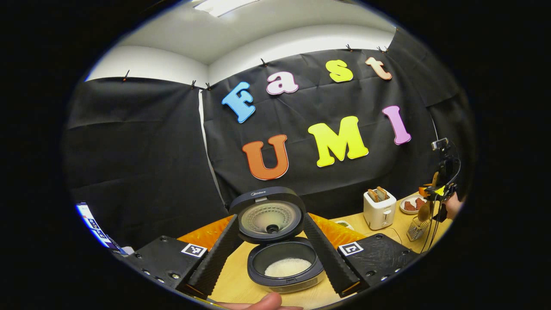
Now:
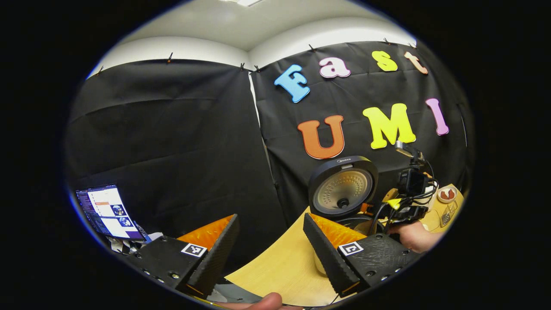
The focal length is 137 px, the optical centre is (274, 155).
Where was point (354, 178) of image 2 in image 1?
[274, 209]
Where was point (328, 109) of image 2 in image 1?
[272, 128]
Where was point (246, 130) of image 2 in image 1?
[193, 152]
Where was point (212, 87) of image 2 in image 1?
[162, 108]
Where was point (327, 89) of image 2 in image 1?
[272, 107]
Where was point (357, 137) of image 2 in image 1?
[302, 155]
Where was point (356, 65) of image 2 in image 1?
[305, 79]
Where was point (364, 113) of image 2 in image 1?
[309, 130]
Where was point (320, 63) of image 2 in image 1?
[268, 78]
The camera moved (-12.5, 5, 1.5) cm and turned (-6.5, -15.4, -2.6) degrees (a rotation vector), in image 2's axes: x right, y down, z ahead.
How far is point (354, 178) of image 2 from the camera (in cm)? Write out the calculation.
In image 1: (274, 209)
Lens distortion: too large to triangulate
Depth ~ 32.0 cm
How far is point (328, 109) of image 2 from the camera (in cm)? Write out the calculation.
In image 1: (272, 128)
Lens distortion: too large to triangulate
Depth ~ 79.3 cm
